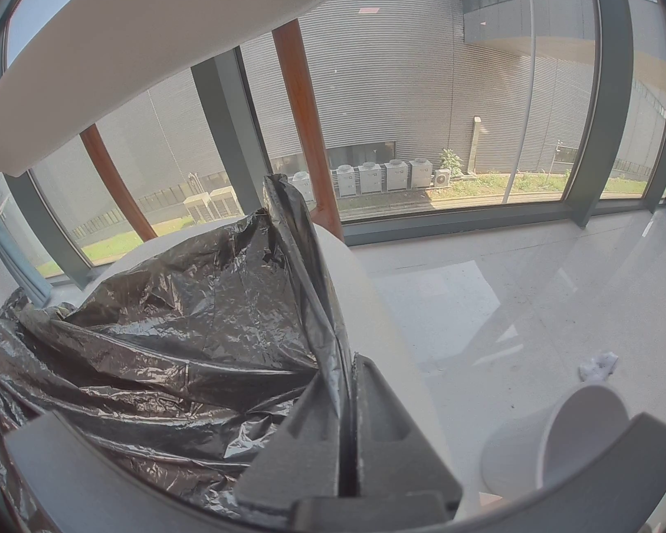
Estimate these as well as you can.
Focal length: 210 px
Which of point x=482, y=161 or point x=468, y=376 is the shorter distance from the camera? point x=468, y=376
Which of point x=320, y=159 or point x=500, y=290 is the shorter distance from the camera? point x=320, y=159
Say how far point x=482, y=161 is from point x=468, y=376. 76 centimetres
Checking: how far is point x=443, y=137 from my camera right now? 61 centimetres
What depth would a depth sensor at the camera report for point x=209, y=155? 65 centimetres
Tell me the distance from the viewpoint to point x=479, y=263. 66 centimetres
